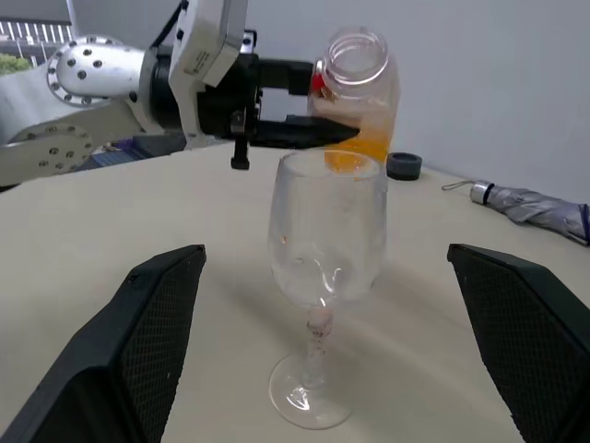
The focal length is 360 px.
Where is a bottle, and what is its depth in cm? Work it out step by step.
Position in the image: (355, 80)
Edges: (311, 81), (398, 99)
Apparent size = sqrt((398 - 311)^2 + (99 - 81)^2) = 89 px
Real size: about 6.1 cm
Distance = focal length * real size / apparent size = 360 * 6.1 / 89 = 24.7 cm
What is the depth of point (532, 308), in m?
0.07
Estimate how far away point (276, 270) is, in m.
0.22
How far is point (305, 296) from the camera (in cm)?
21.5
